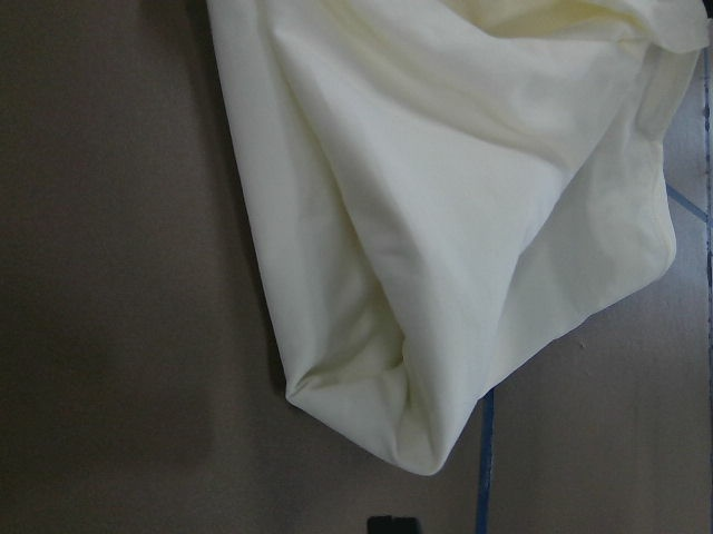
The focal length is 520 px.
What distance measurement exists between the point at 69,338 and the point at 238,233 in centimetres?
6.5

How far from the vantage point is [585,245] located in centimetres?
35.6

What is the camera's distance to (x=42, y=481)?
0.15 m

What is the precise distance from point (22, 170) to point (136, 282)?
0.04 m

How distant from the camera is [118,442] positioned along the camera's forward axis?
161 mm

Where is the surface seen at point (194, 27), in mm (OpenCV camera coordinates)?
(-58, -87, 185)

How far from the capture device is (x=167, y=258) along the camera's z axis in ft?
0.57

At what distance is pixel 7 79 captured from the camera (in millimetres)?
147

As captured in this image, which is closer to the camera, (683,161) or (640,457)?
(640,457)

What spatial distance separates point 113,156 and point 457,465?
0.697 ft

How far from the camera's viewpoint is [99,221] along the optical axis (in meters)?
0.16

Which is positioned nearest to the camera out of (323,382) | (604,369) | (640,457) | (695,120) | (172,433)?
(172,433)

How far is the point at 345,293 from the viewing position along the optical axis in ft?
0.70

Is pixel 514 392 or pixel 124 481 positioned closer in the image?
pixel 124 481

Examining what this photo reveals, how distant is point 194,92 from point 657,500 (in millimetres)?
468

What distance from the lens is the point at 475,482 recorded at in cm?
27.4

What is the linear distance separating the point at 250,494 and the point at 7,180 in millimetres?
130

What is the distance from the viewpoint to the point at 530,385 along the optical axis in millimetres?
313

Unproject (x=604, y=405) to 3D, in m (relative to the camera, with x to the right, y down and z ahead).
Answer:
(0.179, 0.098, 0.375)

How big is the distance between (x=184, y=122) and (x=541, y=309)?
0.24m

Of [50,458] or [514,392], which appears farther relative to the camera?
[514,392]

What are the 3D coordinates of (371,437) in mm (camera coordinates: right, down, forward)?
(6, 70, 215)

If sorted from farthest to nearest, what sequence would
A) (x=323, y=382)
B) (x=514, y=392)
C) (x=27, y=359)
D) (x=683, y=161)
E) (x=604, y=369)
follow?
(x=683, y=161), (x=604, y=369), (x=514, y=392), (x=323, y=382), (x=27, y=359)
